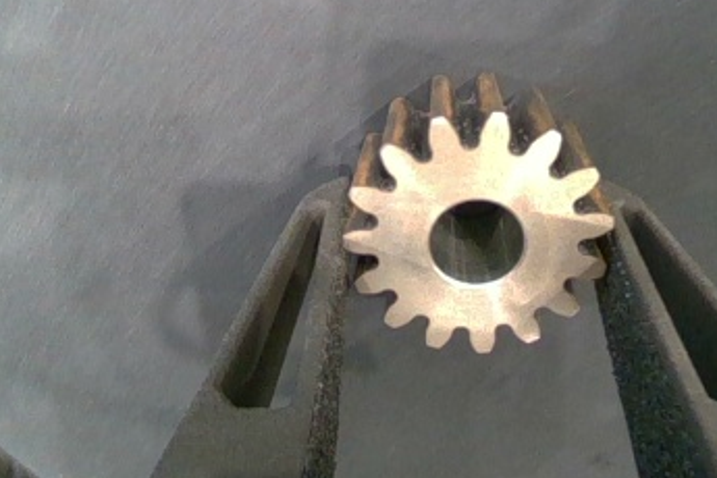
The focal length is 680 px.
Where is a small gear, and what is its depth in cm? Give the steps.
Location: (508, 169)
Edge pixels: (349, 196), (609, 230)
Size in pixels = sqrt((609 - 349)^2 + (230 - 196)^2) = 262 px
Physical size ≈ 3.9 cm
Depth = focal length * physical size / size in pixels = 680 * 3.9 / 262 = 10.1 cm
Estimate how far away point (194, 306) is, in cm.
14.5
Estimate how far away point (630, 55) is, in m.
0.116
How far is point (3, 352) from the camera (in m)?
0.153
